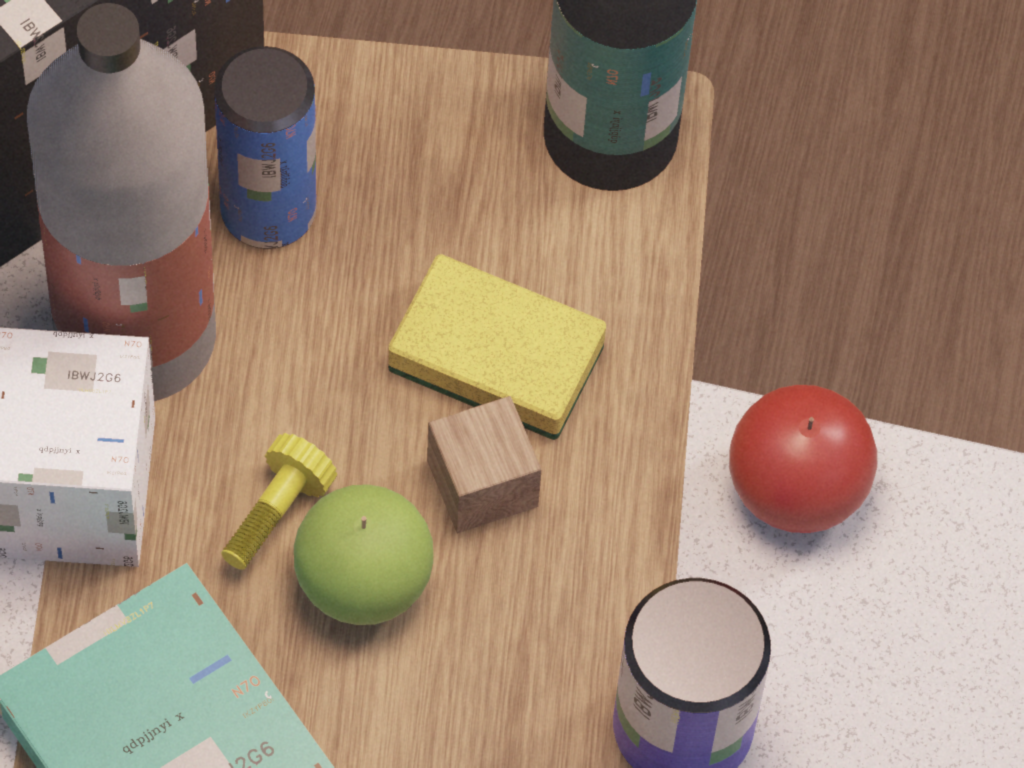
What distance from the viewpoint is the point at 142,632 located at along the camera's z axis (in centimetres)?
226.3

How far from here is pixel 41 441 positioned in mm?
2234

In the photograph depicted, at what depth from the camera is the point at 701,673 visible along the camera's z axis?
216.9cm

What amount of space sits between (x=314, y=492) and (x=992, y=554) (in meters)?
0.364

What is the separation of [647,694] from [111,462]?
0.992 ft

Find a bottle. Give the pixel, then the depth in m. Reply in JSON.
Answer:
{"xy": [125, 195], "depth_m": 2.150}

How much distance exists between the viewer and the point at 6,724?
2.263 m

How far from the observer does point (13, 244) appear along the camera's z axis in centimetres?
237.6

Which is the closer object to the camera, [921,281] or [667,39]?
[667,39]

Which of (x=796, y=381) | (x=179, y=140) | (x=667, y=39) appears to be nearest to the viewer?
(x=179, y=140)

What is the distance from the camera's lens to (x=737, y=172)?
322.5 centimetres

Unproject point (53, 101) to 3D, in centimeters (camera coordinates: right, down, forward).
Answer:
(-22.5, -13.9, 213.6)

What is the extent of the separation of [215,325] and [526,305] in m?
0.170

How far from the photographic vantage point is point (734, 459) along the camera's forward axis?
2.296 metres

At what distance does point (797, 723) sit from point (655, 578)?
11.0 cm

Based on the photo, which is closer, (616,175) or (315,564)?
(315,564)

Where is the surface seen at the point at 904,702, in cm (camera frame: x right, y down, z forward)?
(20.6, 16.7, 228.6)

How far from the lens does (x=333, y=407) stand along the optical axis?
235.4 centimetres

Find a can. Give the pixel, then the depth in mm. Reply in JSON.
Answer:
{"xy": [691, 677], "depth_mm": 2168}
